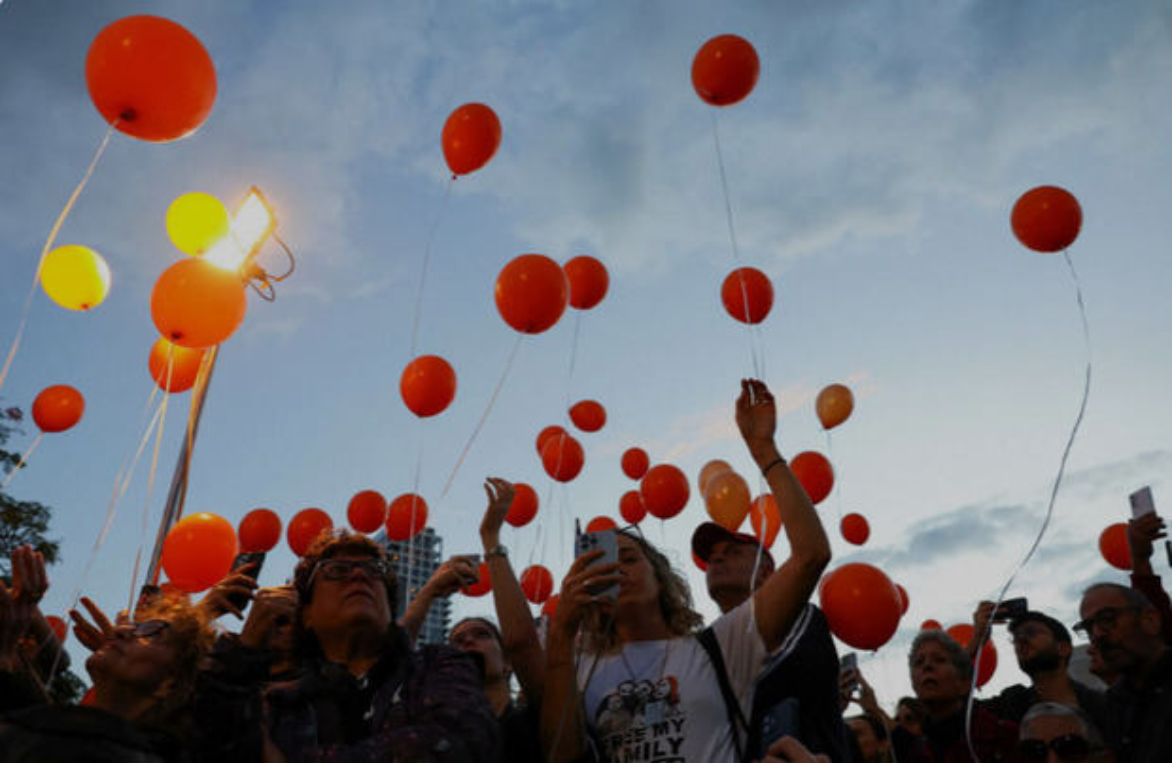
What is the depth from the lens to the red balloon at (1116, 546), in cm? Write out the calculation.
Edges: (1116, 522), (1121, 570)
True span across the line of sight ≈ 37.2 cm
Span in the image = √((1121 - 1116)² + (570 - 522)²) = 48 px
Focal length ≈ 750 px
Depth = focal length · true span / span in the image = 750 · 37.2 / 48 = 581.3 cm
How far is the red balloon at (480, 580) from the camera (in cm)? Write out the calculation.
Edges: (486, 563), (465, 596)
True span across the line of sight ≈ 31.5 cm
Span in the image = √((486 - 465)² + (596 - 563)²) = 39 px
Depth = focal length · true span / span in the image = 750 · 31.5 / 39 = 605.8 cm
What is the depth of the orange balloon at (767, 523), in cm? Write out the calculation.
Edges: (757, 495), (772, 545)
True span across the line of sight ≈ 37.6 cm
Span in the image = √((772 - 757)² + (545 - 495)²) = 52 px
Depth = focal length · true span / span in the image = 750 · 37.6 / 52 = 542.3 cm
